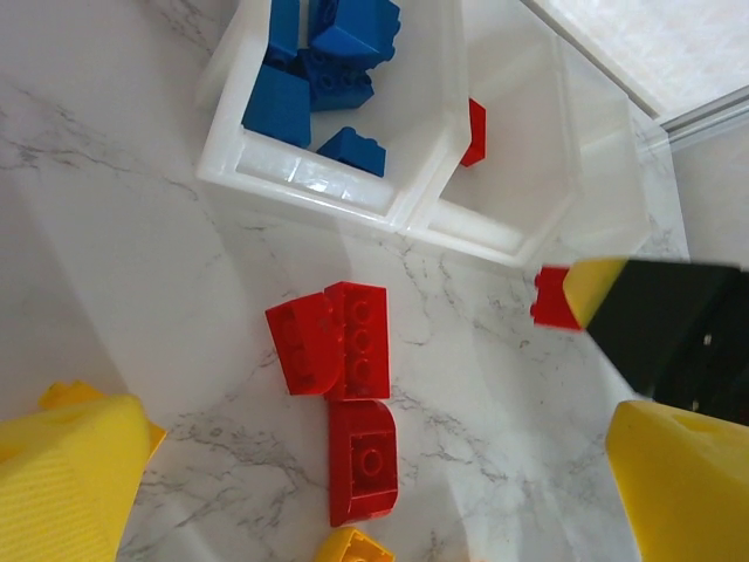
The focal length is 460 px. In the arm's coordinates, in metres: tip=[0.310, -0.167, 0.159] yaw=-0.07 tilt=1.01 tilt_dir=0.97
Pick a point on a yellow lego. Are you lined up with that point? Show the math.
Yellow lego: at (346, 545)
Spot straight below the gripper: (174, 418)
Error right in the picture ≈ 0.081 m
Error up in the picture ≈ -0.057 m
Picture right, in the arm's axes = (cos(yaw), sin(yaw)) = (cos(-0.07), sin(-0.07)) = (0.998, -0.070)
Picture up, in the arm's axes = (-sin(yaw), cos(yaw)) = (0.070, 0.998)
Move = error right × picture right + error up × picture up = 0.081 × (0.998, -0.070) + (-0.057) × (0.070, 0.998) = (0.077, -0.063) m
New position = tip + move = (0.310, -0.167) + (0.077, -0.063) = (0.387, -0.230) m
Distance to move = √(0.077² + (-0.063)²) = 0.099 m
Lined up (within 0.02 m)? 0.099 ≥ 0.02, so no
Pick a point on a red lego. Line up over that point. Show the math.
Red lego: at (363, 450)
Spot straight below the gripper: (174, 418)
Error right in the picture ≈ 0.090 m
Error up in the picture ≈ -0.015 m
Picture right, in the arm's axes = (cos(yaw), sin(yaw)) = (cos(-0.07), sin(-0.07)) = (0.998, -0.070)
Picture up, in the arm's axes = (-sin(yaw), cos(yaw)) = (0.070, 0.998)
Move = error right × picture right + error up × picture up = 0.090 × (0.998, -0.070) + (-0.015) × (0.070, 0.998) = (0.089, -0.021) m
New position = tip + move = (0.310, -0.167) + (0.089, -0.021) = (0.399, -0.188) m
Distance to move = √(0.089² + (-0.021)²) = 0.091 m
Lined up already (within 0.02 m)? 0.091 ≥ 0.02, so no
